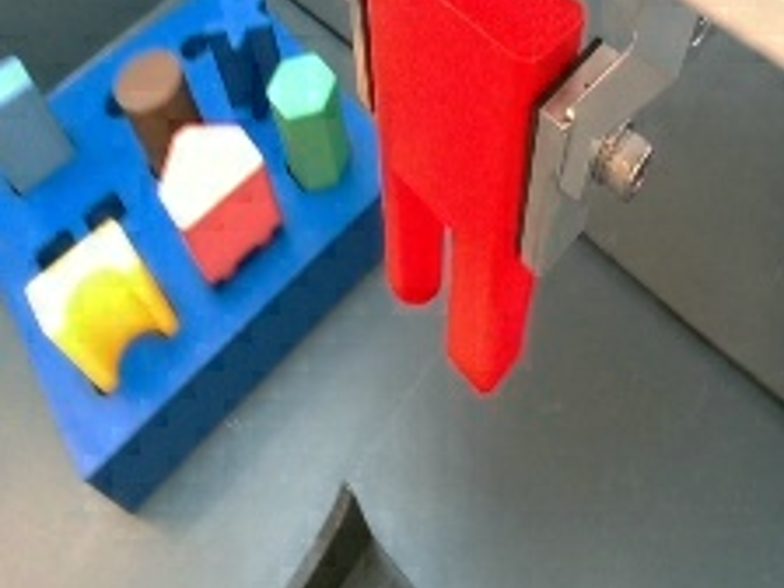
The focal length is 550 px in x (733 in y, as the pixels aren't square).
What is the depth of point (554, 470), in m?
0.325
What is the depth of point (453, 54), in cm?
11.3
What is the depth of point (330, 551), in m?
0.256
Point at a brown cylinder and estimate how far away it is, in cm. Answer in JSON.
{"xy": [155, 96], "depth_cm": 32.5}
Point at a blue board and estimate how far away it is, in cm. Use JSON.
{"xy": [173, 390], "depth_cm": 30.0}
